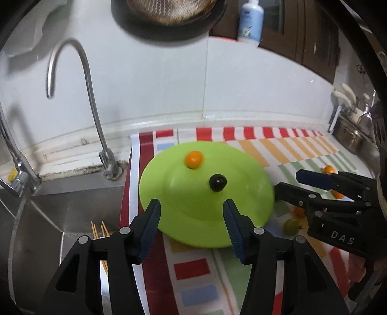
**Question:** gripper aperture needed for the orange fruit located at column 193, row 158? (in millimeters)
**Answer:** 34 mm

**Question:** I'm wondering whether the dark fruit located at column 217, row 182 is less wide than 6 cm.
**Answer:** yes

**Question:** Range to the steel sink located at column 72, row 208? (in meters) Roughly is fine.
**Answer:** 0.26 m

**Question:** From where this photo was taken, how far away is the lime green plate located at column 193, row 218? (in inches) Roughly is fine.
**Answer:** 8 in

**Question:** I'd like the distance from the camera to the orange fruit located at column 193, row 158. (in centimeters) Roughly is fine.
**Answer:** 26 cm

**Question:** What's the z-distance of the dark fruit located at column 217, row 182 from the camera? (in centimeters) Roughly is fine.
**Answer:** 22 cm

